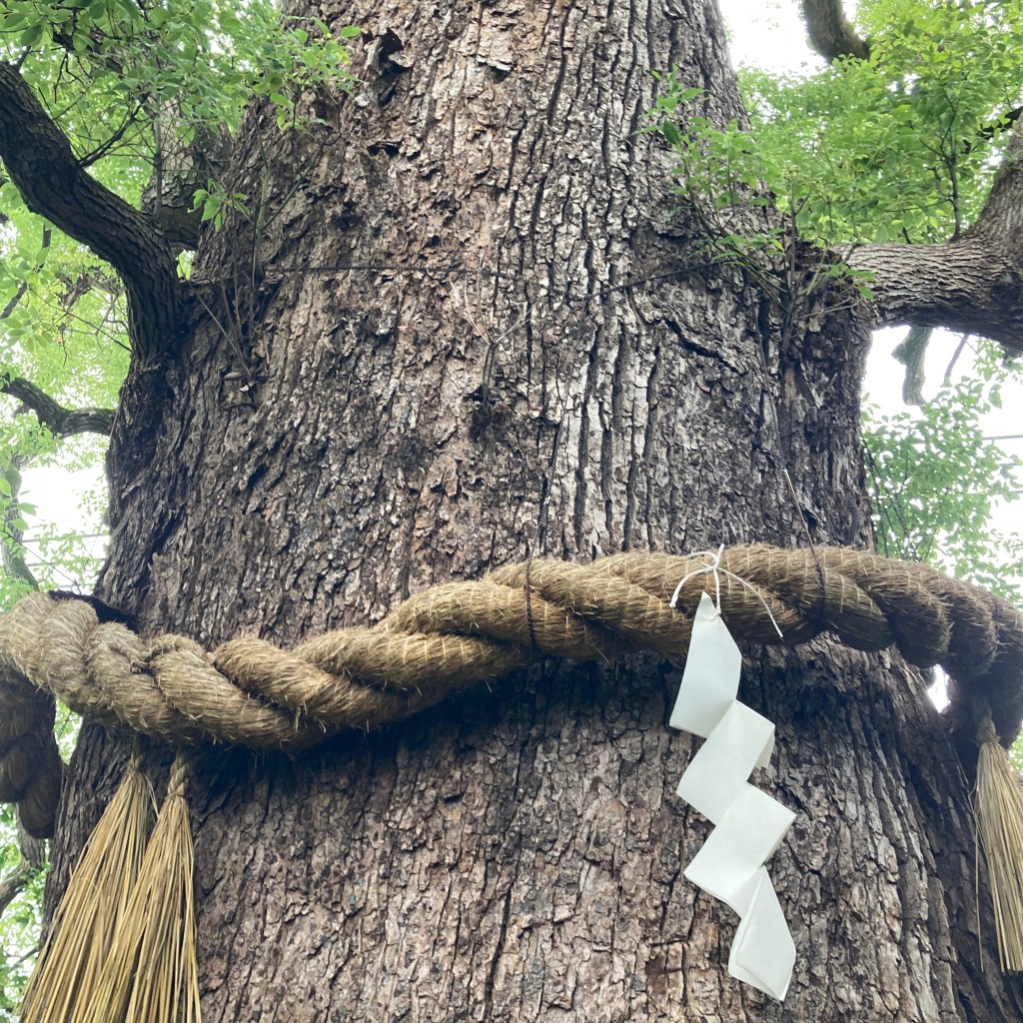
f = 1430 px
Prompt: how long is the white paper streamer
(Unit: m) Number only.
Response: 0.44

